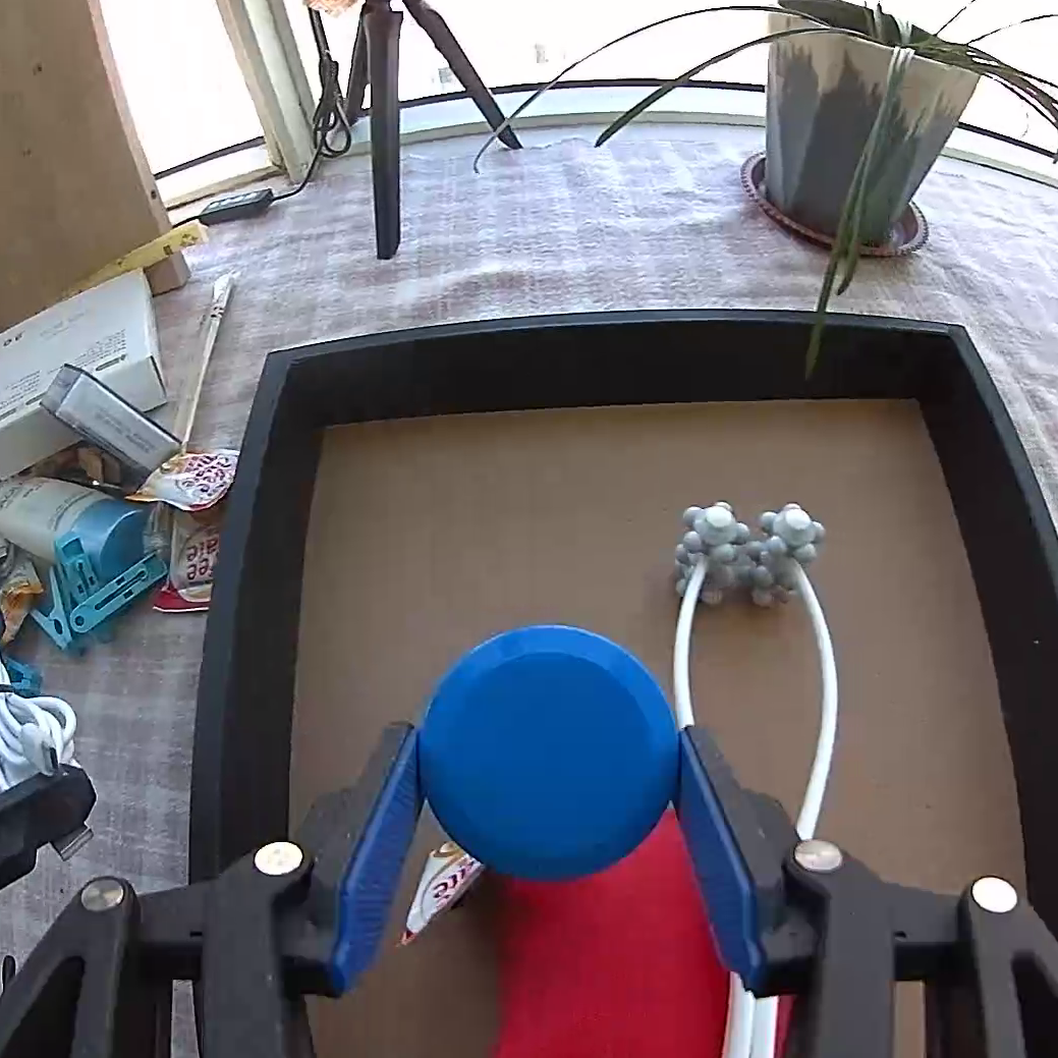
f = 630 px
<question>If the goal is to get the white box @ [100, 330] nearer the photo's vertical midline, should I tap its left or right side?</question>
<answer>left</answer>
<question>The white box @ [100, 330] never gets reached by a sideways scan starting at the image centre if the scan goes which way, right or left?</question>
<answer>right</answer>
